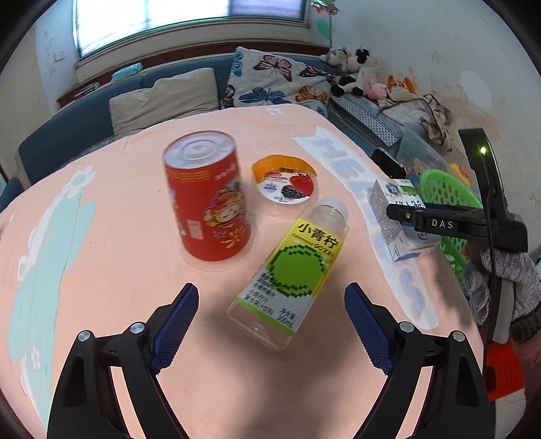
Checking: how far is the yellow-labelled bottle near column 271, row 308 from my camera right now in metres? Just the number. Answer: 0.146
Tell me the width of the yellow-labelled bottle near column 271, row 308 in the real world. Use metres. Just the number. Answer: 0.050
Compare the depth of the basket near column 438, row 188 and the red can near column 200, row 162; which is closer to the camera? Answer: red can
